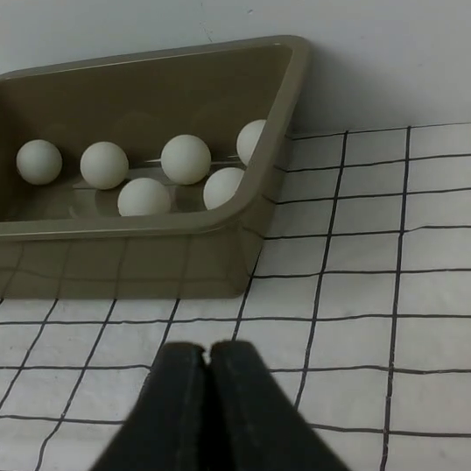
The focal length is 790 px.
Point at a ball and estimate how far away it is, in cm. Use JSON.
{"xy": [186, 156], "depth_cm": 61.3}
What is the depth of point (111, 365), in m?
0.502
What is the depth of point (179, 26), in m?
0.629
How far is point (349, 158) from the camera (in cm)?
61.0
